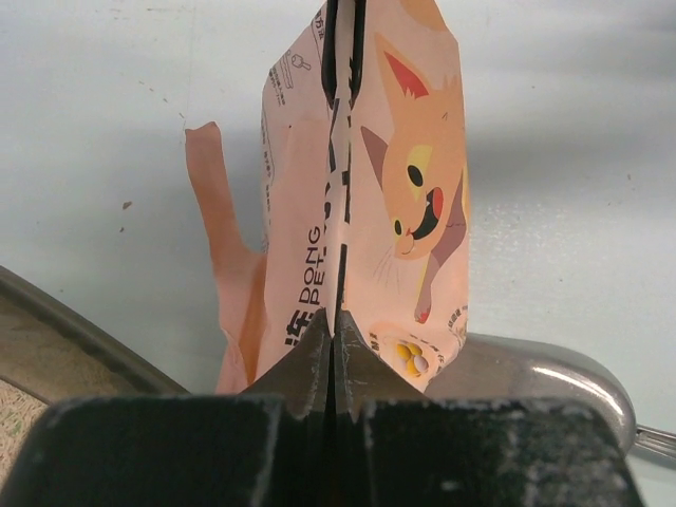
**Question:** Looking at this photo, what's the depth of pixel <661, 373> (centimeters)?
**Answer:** ~27.8 centimetres

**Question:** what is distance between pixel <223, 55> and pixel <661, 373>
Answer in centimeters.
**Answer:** ~39.7 centimetres

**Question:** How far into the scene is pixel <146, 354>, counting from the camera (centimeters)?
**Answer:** ~30.1 centimetres

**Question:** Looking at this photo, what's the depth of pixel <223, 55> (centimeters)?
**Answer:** ~32.7 centimetres

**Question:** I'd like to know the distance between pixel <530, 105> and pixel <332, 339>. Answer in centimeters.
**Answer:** ~27.9 centimetres

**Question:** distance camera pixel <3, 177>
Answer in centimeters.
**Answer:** ~32.6 centimetres

